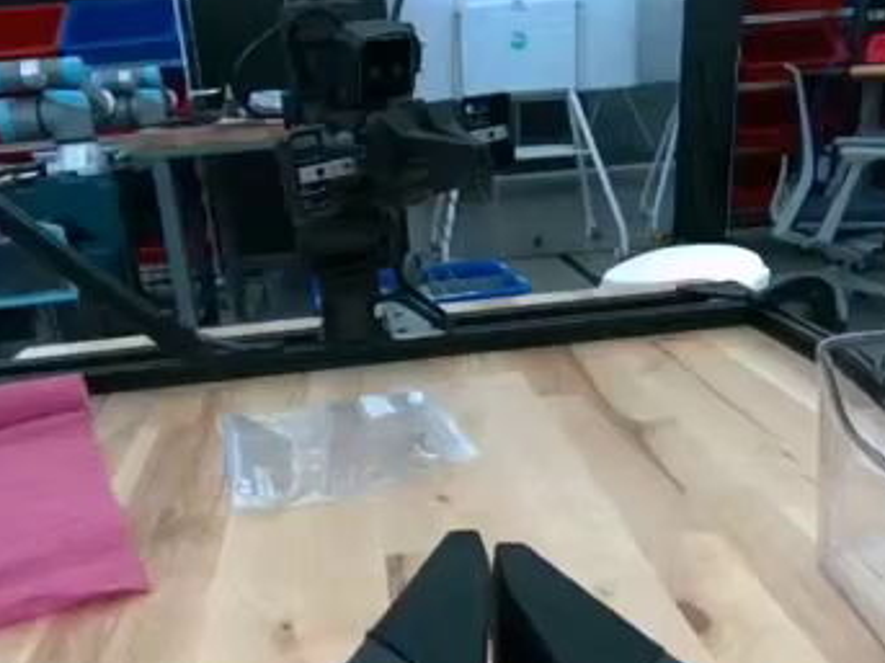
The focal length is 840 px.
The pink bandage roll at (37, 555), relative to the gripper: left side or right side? left
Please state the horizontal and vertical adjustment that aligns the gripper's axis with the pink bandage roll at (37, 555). left 8.6 inches and down 6.8 inches
